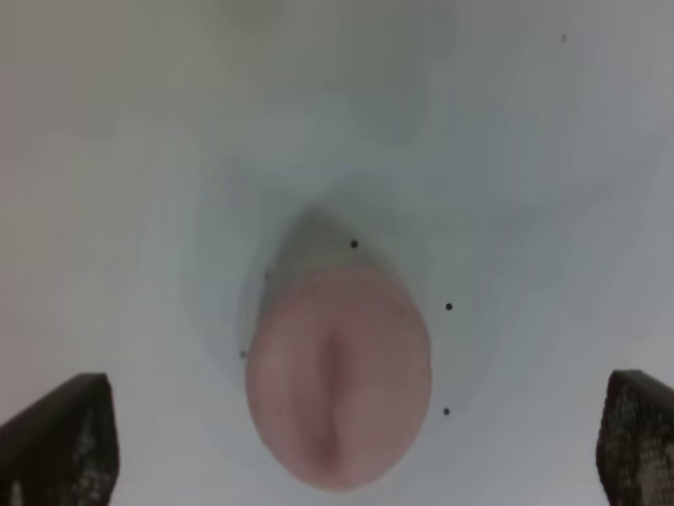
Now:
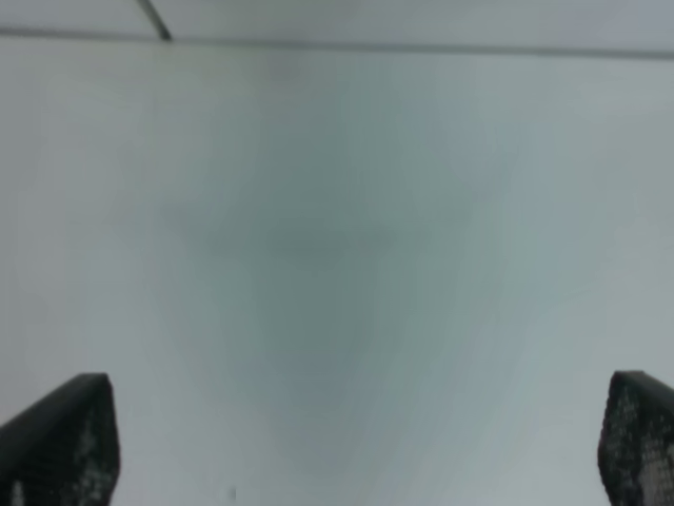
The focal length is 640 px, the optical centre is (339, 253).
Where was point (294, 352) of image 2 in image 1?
[438, 74]
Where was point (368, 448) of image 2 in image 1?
[518, 221]
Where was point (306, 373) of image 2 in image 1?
[451, 107]
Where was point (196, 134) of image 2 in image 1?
out of view
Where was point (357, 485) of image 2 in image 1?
[495, 268]
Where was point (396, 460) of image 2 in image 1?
[554, 242]
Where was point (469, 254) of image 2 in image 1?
out of view
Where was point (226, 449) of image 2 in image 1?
[328, 194]
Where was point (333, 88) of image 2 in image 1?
out of view
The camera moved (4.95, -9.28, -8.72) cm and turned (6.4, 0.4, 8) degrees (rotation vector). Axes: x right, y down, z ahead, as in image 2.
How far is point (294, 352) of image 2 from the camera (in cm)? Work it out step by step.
Same point in image 1: (438, 74)
Lens distortion: small
Without the rotation = (438, 74) rotated by (-6.4, -0.4, -8) degrees = (411, 138)
Parallax in y = 138 - 352 = -214 px
Pixels from centre = 138 - 253 = -115 px
Depth = (focal length * move down - pixels from centre * move ahead) / parallax = (640 * (-9.28) - (-115) * (-8.72)) / (-214) = (-5939.2 - 1002.8) / (-214) = -6942 / (-214) = 32.4 cm
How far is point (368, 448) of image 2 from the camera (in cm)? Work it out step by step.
Same point in image 1: (518, 221)
Lens distortion: small
Without the rotation = (518, 221) rotated by (-6.4, -0.4, -8) degrees = (512, 268)
Parallax in y = 268 - 448 = -180 px
Pixels from centre = 268 - 253 = 15 px
Depth = (focal length * move down - pixels from centre * move ahead) / parallax = (640 * (-9.28) - 15 * (-8.72)) / (-180) = (-5939.2 - (-130.8)) / (-180) = -5808.4 / (-180) = 32.3 cm
